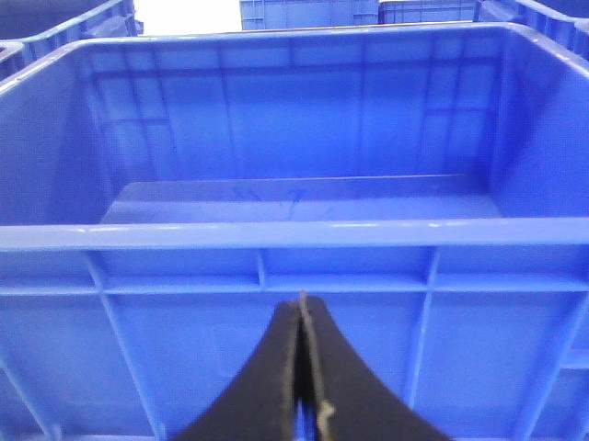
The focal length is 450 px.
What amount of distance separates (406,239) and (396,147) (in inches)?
13.25

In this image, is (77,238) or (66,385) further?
(66,385)

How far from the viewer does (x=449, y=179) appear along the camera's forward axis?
19.63 inches

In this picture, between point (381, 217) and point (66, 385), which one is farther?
point (381, 217)

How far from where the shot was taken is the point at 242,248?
0.572 feet

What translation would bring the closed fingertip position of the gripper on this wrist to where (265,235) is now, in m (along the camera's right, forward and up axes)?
(-0.013, 0.058, 0.022)

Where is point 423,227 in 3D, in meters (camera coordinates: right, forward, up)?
(0.050, 0.173, -0.007)

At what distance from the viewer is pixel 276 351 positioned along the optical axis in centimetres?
8.7

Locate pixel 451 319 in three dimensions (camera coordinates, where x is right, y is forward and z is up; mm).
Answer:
(70, 200, -48)

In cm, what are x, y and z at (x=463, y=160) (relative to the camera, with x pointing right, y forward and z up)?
(18.7, 49.5, 5.4)

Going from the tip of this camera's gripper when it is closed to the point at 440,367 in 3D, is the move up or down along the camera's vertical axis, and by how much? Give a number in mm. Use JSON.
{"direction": "down", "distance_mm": 44}

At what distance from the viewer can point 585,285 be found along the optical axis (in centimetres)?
18.2

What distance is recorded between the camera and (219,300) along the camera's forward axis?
0.658 feet

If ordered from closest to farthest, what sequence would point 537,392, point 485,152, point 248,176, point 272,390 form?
point 272,390 → point 537,392 → point 485,152 → point 248,176

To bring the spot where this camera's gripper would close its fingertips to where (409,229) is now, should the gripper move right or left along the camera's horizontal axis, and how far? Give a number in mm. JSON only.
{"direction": "right", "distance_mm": 42}

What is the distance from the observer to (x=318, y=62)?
441 mm

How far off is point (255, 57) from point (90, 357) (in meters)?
0.316

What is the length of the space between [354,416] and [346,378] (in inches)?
0.44

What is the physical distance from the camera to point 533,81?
14.77 inches

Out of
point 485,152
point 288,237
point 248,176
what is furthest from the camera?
point 248,176

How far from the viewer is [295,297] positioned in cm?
19.4

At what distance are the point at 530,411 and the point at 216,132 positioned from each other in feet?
1.230

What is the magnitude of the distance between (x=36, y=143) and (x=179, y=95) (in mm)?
148

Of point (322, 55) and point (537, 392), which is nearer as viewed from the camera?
point (537, 392)

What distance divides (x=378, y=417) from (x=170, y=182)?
1.593 ft

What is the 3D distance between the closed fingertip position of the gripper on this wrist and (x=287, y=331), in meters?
0.023

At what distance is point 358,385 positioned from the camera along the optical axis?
75 millimetres
